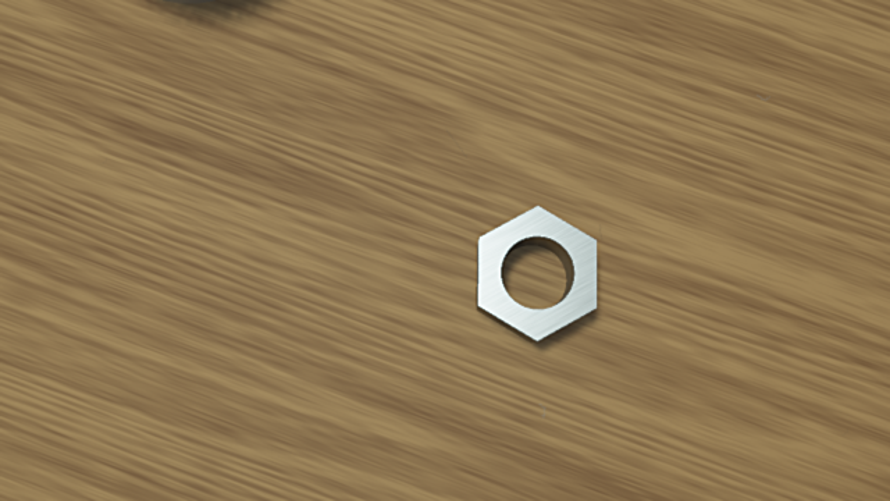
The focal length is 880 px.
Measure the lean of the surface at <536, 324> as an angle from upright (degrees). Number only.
90
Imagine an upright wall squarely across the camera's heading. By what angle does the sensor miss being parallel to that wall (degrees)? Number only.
82
